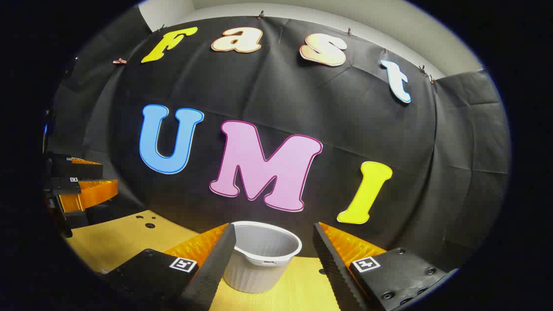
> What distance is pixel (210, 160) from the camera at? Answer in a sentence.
The estimated depth of pixel (210, 160) from the camera is 55.8 cm.
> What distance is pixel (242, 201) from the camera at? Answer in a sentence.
The estimated depth of pixel (242, 201) from the camera is 57.3 cm.
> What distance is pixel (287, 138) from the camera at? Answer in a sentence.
The estimated depth of pixel (287, 138) from the camera is 55.3 cm.
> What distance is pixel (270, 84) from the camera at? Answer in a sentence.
The estimated depth of pixel (270, 84) from the camera is 53.7 cm.
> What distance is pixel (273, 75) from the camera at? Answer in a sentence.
The estimated depth of pixel (273, 75) from the camera is 53.6 cm.
